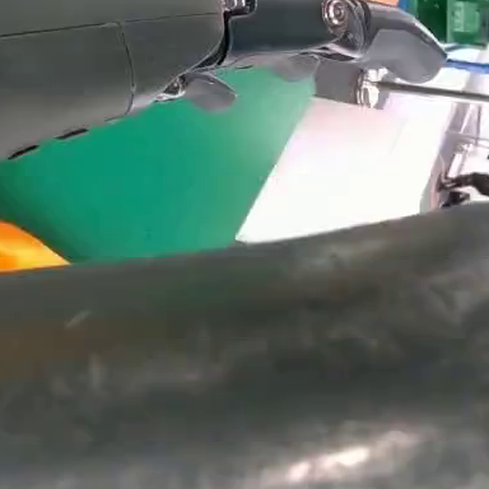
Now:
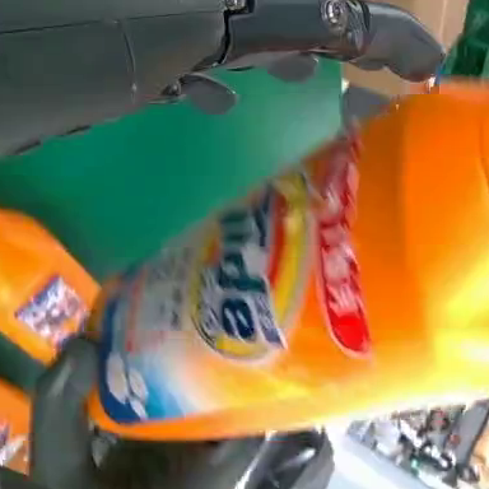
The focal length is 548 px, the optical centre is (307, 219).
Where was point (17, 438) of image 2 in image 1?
hidden
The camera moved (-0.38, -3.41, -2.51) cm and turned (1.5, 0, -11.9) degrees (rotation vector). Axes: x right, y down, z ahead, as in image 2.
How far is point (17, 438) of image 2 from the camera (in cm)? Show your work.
In image 1: hidden, so can't triangulate
Estimated depth ≈ 50.7 cm
